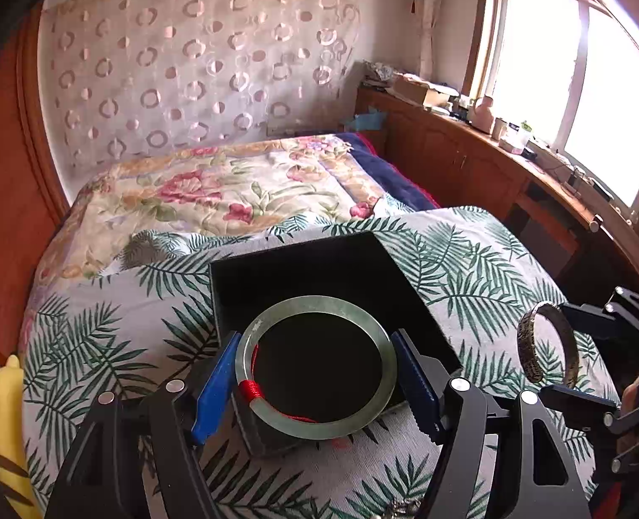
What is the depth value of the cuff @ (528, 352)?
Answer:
Approximately 0.093 meters
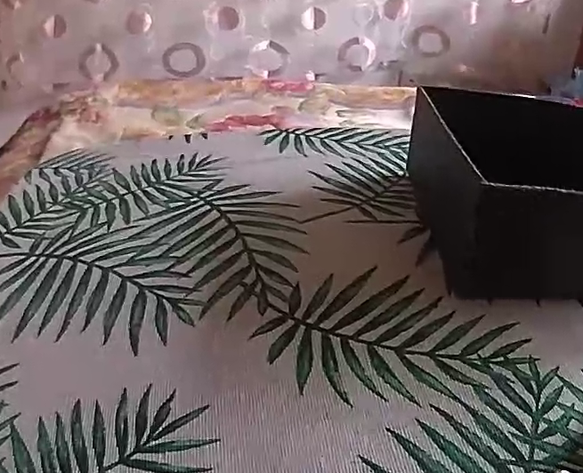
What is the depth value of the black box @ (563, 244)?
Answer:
Approximately 0.214 meters
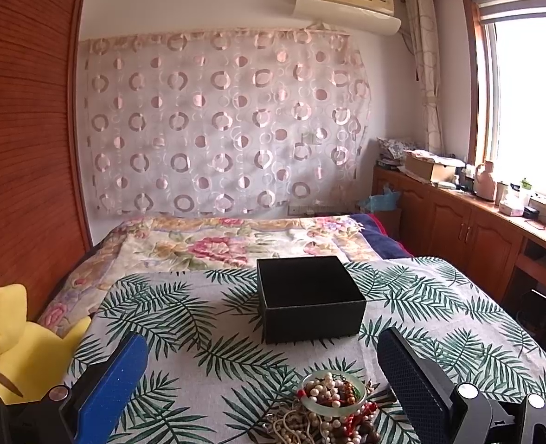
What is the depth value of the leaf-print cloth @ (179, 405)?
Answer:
Approximately 0.240 meters
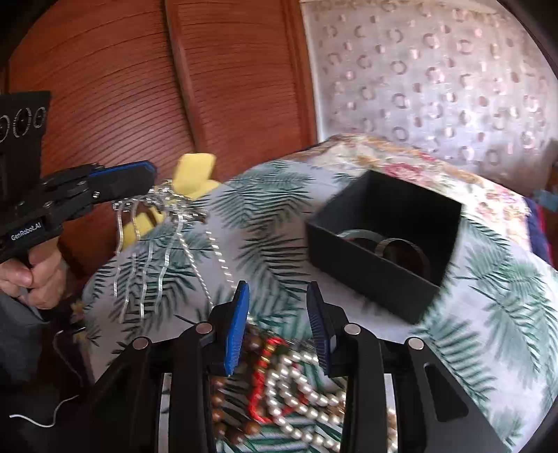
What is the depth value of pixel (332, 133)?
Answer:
Approximately 2.096 meters
